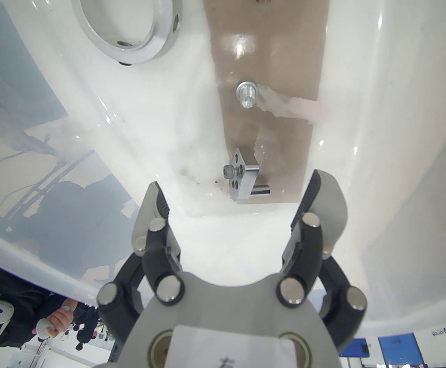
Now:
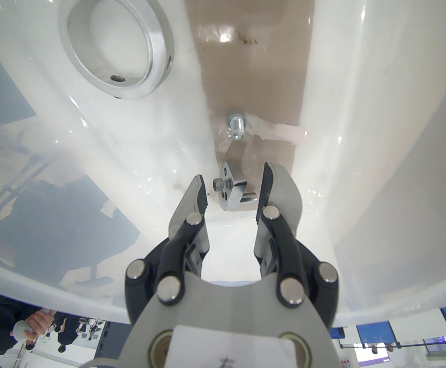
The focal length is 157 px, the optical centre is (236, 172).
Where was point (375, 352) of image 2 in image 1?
out of view
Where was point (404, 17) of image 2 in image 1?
out of view
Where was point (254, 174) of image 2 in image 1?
[268, 162]
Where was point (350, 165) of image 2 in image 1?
[376, 150]
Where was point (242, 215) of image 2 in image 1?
[254, 209]
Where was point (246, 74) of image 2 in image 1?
[258, 37]
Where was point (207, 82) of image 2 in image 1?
[215, 48]
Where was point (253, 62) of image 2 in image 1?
[266, 21]
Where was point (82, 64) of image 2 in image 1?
[90, 27]
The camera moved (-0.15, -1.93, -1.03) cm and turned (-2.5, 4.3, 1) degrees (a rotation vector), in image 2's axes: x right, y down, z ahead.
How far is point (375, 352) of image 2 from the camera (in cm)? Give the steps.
Same point in image 1: out of view, so can't triangulate
Depth ≈ 250.0 cm
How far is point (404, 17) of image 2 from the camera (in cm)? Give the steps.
Same point in image 1: out of view, so can't triangulate
Depth ≈ 7.7 cm
